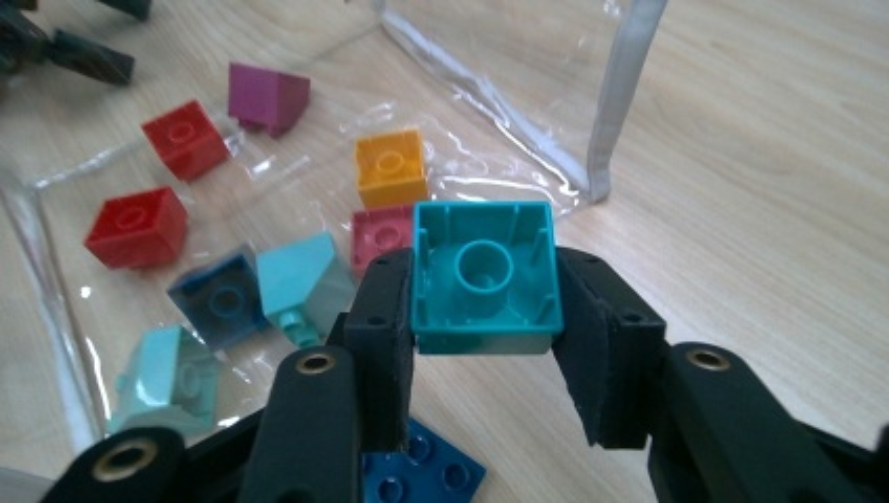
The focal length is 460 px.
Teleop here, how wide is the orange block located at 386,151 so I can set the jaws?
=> 3.0 centimetres
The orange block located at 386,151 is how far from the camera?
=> 22.5 centimetres
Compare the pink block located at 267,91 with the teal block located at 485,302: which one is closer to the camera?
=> The teal block
